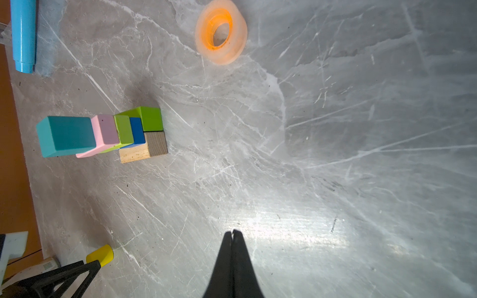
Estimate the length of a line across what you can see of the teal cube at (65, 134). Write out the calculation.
Actual size ≈ 3.3 cm
Opposite edges: (63, 116), (68, 154)
Size in pixels = √((68 - 63)² + (154 - 116)²) = 38 px
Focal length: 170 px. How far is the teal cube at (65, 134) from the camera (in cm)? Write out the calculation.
Depth = focal length · actual size / size in pixels = 170 · 3.3 / 38 = 14.8 cm
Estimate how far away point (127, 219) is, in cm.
28.7
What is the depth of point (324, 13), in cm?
13.8
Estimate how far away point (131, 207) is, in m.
0.278
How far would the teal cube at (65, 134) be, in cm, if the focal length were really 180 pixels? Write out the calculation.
Depth = focal length · actual size / size in pixels = 180 · 3.3 / 38 = 15.6 cm
